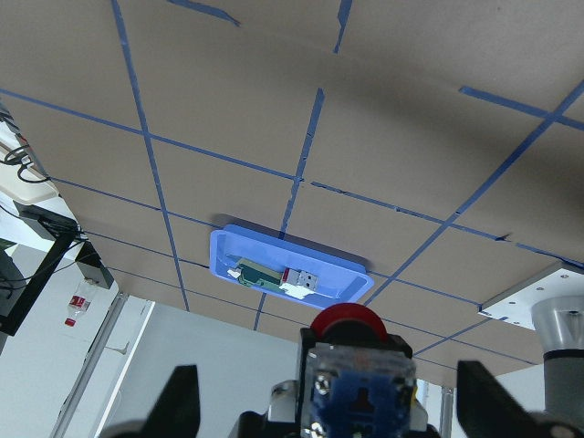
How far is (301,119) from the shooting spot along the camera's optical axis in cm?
53.4

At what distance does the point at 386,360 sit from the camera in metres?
0.146

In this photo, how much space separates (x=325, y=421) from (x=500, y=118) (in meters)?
0.415

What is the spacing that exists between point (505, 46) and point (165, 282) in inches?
42.89

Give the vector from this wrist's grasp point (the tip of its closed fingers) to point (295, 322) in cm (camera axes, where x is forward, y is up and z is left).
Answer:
(111.2, -25.2, 0.8)

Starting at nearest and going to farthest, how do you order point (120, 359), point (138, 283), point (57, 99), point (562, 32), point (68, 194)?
point (562, 32) → point (57, 99) → point (68, 194) → point (138, 283) → point (120, 359)

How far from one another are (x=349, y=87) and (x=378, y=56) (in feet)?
0.167

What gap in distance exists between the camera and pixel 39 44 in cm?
53.2

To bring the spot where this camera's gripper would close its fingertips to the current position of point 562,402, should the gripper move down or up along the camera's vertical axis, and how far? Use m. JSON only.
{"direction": "down", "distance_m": 0.233}

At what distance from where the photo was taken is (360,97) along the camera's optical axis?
1.577 feet

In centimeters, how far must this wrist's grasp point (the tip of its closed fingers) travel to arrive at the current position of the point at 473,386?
5.3

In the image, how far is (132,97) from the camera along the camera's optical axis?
1.893 feet

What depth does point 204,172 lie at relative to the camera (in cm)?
69.1

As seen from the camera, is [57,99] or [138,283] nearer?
[57,99]

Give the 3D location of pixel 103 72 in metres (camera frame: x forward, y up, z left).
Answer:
(0.548, 0.190, 0.246)

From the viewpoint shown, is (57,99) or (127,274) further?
(127,274)

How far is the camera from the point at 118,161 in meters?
0.729

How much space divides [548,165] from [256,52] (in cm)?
36.3

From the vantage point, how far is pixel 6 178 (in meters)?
1.035

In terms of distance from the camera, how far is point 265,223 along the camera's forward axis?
78.7cm

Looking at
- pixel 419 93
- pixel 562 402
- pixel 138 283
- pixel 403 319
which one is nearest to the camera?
pixel 419 93

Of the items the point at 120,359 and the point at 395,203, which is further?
the point at 120,359

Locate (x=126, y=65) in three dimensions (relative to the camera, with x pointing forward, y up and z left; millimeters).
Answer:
(527, 191, 208)

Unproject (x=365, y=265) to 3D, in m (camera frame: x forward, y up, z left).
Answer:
(0.838, -0.093, -0.141)

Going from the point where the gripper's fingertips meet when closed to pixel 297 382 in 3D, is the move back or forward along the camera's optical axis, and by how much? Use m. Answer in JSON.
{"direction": "forward", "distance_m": 0.038}

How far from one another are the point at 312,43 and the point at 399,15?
0.091 metres
